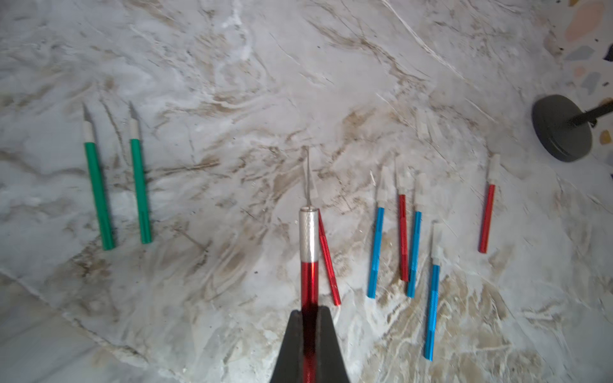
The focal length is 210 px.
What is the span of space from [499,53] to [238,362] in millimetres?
592

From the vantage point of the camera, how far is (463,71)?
35.3 cm

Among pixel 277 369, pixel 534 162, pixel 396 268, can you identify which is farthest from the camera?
pixel 534 162

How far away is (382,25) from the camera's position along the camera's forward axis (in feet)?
1.081

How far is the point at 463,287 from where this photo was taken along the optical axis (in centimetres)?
26.5

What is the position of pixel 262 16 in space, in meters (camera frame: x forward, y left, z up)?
(0.279, 0.052, 0.221)

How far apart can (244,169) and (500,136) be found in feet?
1.300

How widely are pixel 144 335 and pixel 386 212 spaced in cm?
26.4

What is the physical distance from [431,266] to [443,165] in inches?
5.22

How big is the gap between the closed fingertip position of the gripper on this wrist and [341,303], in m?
0.144

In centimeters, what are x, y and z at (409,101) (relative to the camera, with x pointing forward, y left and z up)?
(31.0, -15.3, 13.1)

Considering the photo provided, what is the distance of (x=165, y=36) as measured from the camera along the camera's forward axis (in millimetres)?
241

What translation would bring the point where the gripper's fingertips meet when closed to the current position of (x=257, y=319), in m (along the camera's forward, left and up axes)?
(0.107, 0.043, -0.055)

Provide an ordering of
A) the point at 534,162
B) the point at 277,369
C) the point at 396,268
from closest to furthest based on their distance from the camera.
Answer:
the point at 277,369, the point at 396,268, the point at 534,162

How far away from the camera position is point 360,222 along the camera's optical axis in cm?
24.9

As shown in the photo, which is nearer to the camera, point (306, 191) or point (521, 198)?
point (306, 191)

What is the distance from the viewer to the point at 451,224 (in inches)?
11.03

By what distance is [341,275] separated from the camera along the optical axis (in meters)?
0.231

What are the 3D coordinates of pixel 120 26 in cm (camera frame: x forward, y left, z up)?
(23.1, 19.5, 17.3)

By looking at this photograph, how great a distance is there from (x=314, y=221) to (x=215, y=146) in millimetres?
178

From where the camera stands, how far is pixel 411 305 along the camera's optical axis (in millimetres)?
243

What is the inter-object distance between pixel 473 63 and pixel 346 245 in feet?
1.237

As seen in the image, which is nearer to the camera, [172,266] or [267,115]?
[172,266]

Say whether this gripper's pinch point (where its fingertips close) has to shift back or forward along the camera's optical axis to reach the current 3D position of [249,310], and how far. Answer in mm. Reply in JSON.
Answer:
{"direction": "forward", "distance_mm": 108}

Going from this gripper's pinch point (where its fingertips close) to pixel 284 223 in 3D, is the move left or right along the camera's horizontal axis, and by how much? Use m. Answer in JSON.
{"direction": "left", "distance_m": 0.020}

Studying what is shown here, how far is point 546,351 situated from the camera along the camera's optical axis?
27.4 cm

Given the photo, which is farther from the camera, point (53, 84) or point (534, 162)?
point (534, 162)
